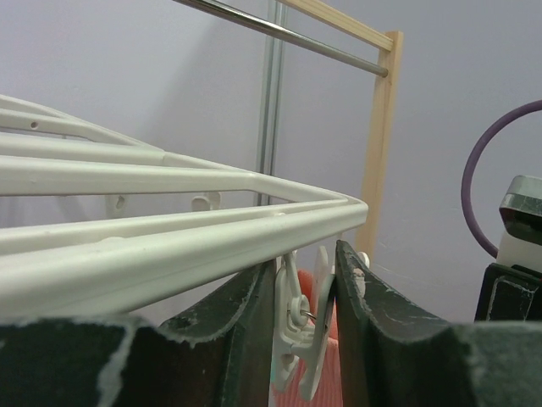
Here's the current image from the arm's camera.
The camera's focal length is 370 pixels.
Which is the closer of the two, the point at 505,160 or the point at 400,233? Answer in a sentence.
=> Between the point at 505,160 and the point at 400,233, the one more in the foreground is the point at 505,160.
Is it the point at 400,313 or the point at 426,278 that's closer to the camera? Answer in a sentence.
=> Between the point at 400,313 and the point at 426,278, the one closer to the camera is the point at 400,313.
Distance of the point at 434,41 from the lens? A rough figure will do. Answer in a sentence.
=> By my estimate, the point at 434,41 is 59 cm from the camera.
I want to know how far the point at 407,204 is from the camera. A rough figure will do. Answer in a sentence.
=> The point at 407,204 has a depth from the camera of 65 cm.
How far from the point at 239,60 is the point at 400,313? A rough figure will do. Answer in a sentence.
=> Measured in 3D, the distance from the point at 400,313 to the point at 239,60 is 67 cm.
